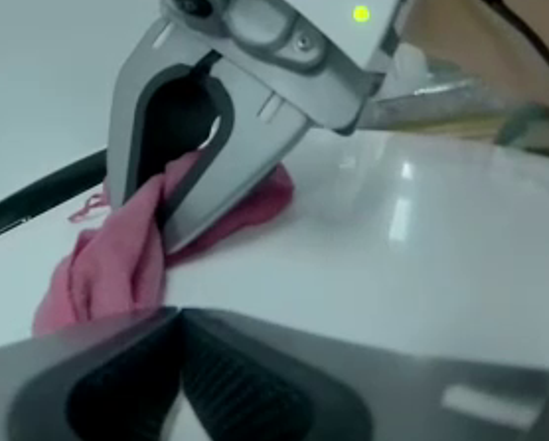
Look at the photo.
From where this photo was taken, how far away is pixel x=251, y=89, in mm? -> Approximately 119 mm.
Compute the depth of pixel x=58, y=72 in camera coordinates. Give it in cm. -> Approximately 39.8 cm.
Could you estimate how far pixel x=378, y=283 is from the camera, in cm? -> Approximately 14.3 cm.
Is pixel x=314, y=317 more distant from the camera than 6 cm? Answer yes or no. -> Yes.
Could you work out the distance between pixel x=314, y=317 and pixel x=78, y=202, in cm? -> Approximately 24.0 cm.
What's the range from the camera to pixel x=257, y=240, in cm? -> Approximately 17.3 cm.
